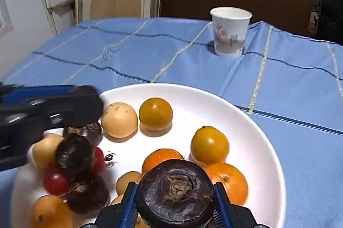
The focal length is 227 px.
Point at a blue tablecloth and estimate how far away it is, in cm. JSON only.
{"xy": [340, 157], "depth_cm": 22.1}
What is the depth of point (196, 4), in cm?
110.5
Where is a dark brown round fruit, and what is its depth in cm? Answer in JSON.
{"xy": [175, 204], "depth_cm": 10.2}
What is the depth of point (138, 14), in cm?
118.6
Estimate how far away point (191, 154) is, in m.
0.234
